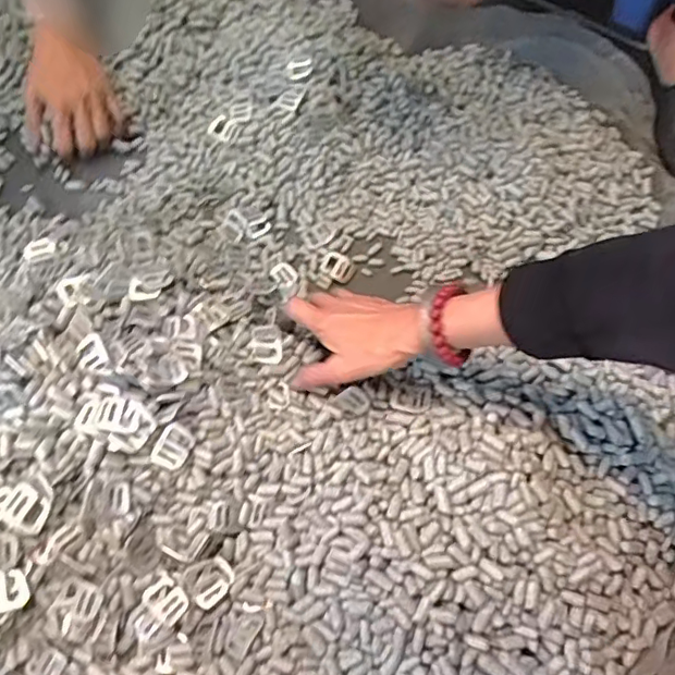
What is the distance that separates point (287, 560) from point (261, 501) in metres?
0.051

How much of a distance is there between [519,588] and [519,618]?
0.022 metres

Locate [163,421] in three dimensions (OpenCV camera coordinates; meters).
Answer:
(-0.131, 0.064, 0.464)

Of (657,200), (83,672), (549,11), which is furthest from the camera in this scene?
(549,11)

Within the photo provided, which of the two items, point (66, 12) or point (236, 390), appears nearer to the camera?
point (236, 390)

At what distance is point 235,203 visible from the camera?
649 millimetres

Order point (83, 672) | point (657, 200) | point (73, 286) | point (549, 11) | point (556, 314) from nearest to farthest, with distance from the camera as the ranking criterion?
point (556, 314), point (83, 672), point (73, 286), point (657, 200), point (549, 11)

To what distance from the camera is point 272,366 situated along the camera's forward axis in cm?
53.0

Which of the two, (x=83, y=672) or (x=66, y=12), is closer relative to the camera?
(x=83, y=672)

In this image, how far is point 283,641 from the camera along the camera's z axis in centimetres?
44.6

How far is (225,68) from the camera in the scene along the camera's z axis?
69.8cm

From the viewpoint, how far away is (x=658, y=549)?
47.5 centimetres

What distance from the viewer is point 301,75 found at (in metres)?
0.661

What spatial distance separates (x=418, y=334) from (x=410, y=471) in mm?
109

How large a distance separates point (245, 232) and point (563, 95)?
1.317 feet

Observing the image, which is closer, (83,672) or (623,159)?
(83,672)

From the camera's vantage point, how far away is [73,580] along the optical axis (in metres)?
0.457

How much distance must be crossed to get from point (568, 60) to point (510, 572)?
566 mm

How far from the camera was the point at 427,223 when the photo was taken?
62.9 centimetres

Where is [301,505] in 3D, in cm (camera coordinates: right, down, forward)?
(-2.9, 13.5, 49.0)

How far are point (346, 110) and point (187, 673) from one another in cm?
55.4

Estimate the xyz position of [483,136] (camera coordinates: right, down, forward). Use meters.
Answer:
(0.157, -0.215, 0.656)

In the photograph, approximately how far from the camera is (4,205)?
2.154 feet
